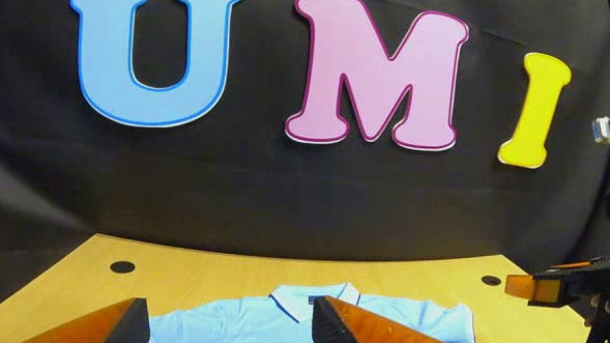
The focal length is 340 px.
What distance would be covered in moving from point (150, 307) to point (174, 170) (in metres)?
0.30

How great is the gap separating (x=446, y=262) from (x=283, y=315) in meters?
0.46

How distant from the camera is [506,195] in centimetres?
69.9

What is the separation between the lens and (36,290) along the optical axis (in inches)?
16.79

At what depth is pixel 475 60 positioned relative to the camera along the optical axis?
57.2cm

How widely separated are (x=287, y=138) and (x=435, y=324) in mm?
476

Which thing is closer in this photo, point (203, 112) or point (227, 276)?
point (203, 112)

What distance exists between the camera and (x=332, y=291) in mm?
630

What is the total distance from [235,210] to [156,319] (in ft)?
0.94

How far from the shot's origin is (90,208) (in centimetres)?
62.1

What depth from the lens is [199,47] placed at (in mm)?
503

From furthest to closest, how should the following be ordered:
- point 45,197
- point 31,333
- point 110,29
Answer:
point 45,197 > point 110,29 > point 31,333

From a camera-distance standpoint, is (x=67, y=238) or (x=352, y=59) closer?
(x=352, y=59)

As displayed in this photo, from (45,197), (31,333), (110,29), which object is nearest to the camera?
(31,333)

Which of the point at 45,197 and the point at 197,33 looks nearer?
the point at 197,33

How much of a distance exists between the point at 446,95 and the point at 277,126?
0.33 m

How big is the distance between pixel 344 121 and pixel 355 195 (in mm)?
171

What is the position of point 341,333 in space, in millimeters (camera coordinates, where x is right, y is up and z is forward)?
(18, -73, 119)

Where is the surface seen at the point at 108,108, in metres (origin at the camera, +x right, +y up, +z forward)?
(-0.353, 0.130, 0.514)

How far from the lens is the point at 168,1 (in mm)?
469

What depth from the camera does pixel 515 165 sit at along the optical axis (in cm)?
66.9

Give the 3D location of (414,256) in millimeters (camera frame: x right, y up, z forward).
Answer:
(272, -230, 751)

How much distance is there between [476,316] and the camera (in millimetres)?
525
